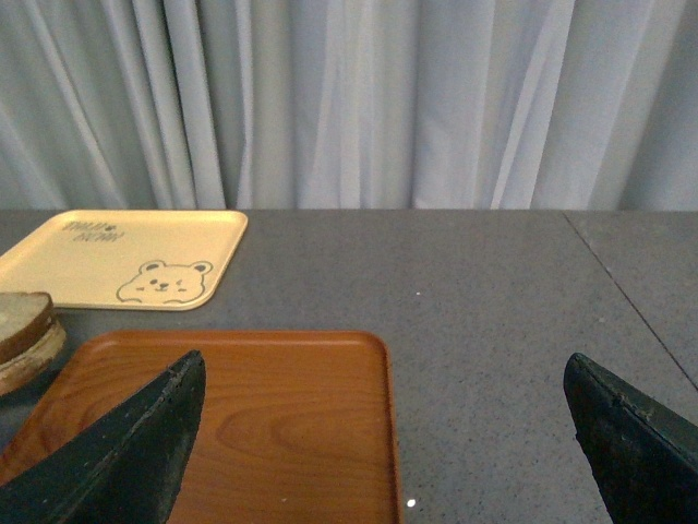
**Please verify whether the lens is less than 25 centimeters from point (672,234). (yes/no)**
No.

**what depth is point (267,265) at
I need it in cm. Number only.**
56.7

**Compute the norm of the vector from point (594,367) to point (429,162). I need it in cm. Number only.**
56.9

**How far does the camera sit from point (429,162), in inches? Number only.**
24.8

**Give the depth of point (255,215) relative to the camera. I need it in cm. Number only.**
68.5

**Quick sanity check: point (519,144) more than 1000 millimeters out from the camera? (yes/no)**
No.

